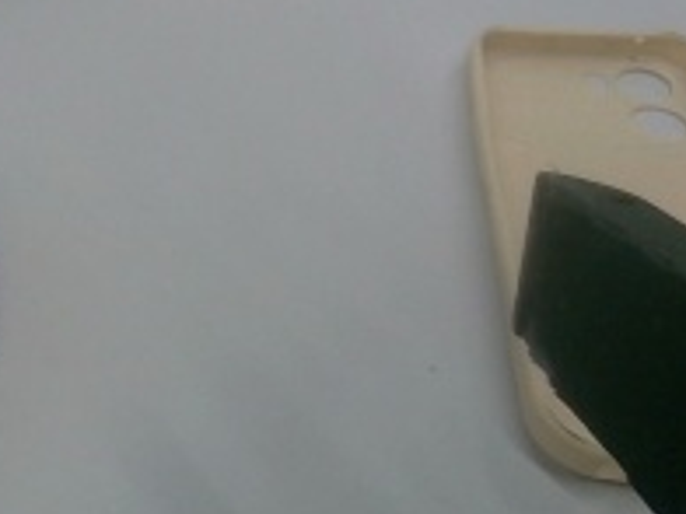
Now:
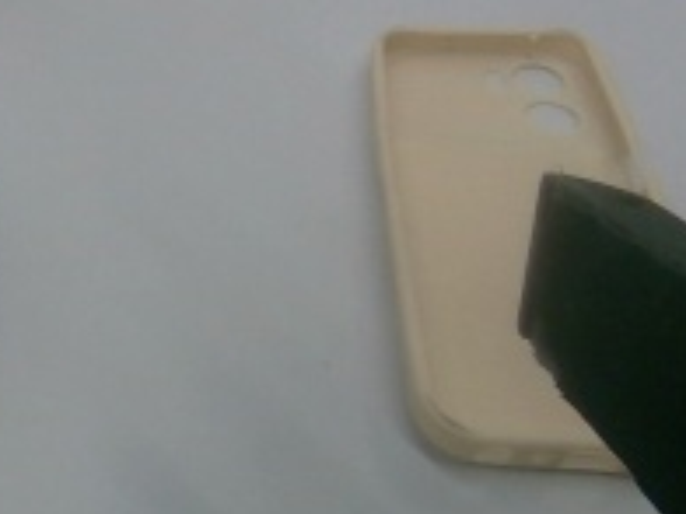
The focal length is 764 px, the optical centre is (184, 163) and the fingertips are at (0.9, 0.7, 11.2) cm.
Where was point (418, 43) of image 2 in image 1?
[517, 44]
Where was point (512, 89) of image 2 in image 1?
[617, 92]
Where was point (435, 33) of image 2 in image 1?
[535, 33]
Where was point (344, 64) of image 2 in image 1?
[439, 64]
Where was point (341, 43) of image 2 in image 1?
[434, 43]
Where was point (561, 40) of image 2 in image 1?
[670, 43]
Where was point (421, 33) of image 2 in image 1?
[521, 33]
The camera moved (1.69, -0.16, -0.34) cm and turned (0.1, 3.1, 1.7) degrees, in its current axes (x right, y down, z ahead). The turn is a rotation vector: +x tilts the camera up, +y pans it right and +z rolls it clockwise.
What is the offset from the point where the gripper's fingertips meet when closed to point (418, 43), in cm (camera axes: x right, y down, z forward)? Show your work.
In image 1: (517, 44)
Lens distortion: small
With the camera's turn undone = (517, 44) rotated by (-0.1, -3.1, -1.7) degrees = (465, 39)
Disparity in x = 465 − 418 = 47 px
Pixels from centre = 465 − 184 = 281 px
Depth = (focal length × move right − pixels from centre × move ahead) / disparity = (764 × 1.69 − 281 × (-0.34)) / 47 = (1291.16 − (-95.54)) / 47 = 1386.7 / 47 = 29.5 cm
Right of the camera = (x − centre x) × depth / focal length = (418 − 184) × 29.5 / 764 = 9.0 cm
Down from the camera = (y − centre y) × depth / focal length = (43 − 163) × 29.5 / 764 = -4.6 cm
From the fingertips = (right, down, depth) − fingertips = (9.0, -4.6, 29.5) − (0.9, 0.7, 11.2) = (8.1, -5.3, 18.3) cm
Between the fingers? no
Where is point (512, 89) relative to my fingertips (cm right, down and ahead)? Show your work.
In image 1: (617, 92)
Lens distortion: small
With the camera's turn undone = (617, 92) rotated by (-0.1, -3.1, -1.7) degrees = (562, 83)
Disparity in x = 562 − 512 = 50 px
Pixels from centre = 562 − 184 = 378 px
Depth = (focal length × move right − pixels from centre × move ahead) / disparity = (764 × 1.69 − 378 × (-0.34)) / 50 = (1291.16 − (-128.52)) / 50 = 1419.68 / 50 = 28.4 cm
Right of the camera = (x − centre x) × depth / focal length = (512 − 184) × 28.4 / 764 = 12.2 cm
Down from the camera = (y − centre y) × depth / focal length = (89 − 163) × 28.4 / 764 = -2.8 cm
From the fingertips = (right, down, depth) − fingertips = (12.2, -2.8, 28.4) − (0.9, 0.7, 11.2) = (11.3, -3.5, 17.2) cm
Between the fingers? no
